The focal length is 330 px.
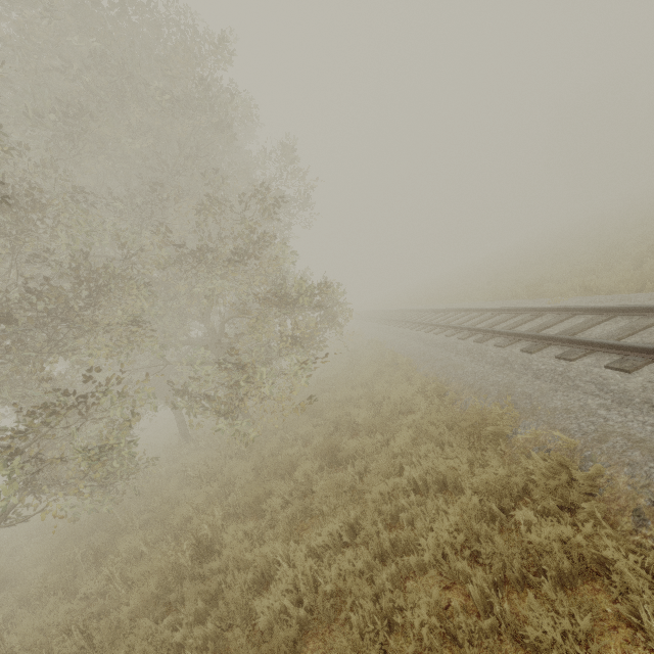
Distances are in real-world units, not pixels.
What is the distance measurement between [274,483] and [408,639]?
4294mm

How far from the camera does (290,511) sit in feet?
19.4

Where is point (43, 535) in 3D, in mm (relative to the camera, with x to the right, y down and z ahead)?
(-8868, 6535, 10227)

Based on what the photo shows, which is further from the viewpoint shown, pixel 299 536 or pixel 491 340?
pixel 491 340

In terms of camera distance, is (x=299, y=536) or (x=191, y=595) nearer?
(x=191, y=595)

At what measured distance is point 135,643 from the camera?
4.29 m

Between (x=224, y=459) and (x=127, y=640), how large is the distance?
5.86 metres

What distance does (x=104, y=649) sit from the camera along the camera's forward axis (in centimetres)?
441

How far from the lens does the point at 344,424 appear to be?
849 cm

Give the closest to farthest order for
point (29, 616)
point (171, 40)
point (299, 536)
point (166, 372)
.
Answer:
point (299, 536), point (29, 616), point (171, 40), point (166, 372)

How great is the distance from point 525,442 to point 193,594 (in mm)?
5318

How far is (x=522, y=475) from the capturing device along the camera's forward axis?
451cm

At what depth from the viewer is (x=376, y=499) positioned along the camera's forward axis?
5406 millimetres

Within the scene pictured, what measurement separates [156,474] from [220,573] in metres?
7.91

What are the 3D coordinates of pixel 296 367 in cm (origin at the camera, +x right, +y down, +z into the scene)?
(-72, 97, 786)

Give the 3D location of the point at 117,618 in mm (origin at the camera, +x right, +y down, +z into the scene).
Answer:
(-3361, 4670, 5234)

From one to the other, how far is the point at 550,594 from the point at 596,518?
4.06 ft

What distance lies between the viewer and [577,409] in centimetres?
480

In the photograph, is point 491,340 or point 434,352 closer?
point 491,340

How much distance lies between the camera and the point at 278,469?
25.2 feet

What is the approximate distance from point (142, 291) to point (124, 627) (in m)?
5.90

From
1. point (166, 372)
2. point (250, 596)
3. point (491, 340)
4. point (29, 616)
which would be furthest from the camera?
point (166, 372)
